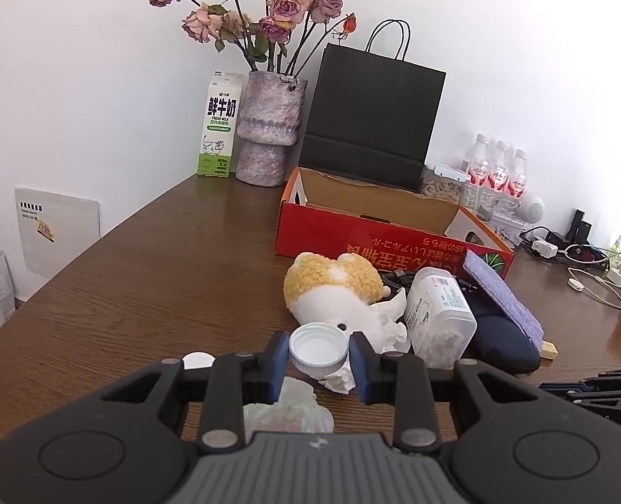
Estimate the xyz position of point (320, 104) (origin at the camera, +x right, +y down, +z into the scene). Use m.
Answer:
(0.018, -0.295, 0.634)

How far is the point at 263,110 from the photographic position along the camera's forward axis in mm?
627

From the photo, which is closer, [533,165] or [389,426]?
[389,426]

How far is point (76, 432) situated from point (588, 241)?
1215 millimetres

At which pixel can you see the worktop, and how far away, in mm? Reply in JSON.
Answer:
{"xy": [140, 293], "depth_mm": 301}

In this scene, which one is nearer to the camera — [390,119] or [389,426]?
[389,426]

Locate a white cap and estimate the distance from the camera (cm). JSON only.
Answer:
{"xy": [317, 353], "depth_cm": 13.0}

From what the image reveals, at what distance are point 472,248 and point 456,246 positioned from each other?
23 millimetres

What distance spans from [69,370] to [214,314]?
144mm

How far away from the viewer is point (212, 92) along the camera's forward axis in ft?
2.081

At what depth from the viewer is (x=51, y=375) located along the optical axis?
184mm

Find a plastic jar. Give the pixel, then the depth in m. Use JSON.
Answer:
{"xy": [438, 315], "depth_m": 0.260}

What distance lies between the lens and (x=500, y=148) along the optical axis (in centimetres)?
71.1

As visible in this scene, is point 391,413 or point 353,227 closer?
point 391,413

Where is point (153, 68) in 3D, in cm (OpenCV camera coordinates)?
(-40.0, -46.4, 70.1)

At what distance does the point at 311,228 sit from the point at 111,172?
71.9 cm

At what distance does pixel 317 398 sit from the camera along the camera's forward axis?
23.3 centimetres

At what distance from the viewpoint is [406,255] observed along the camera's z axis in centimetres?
41.8

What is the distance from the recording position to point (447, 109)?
71.5cm

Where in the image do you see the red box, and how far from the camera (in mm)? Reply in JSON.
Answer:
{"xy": [391, 242], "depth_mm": 411}

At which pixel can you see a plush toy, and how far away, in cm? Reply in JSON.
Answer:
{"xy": [336, 293], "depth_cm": 27.6}

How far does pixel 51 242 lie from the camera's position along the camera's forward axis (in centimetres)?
91.0
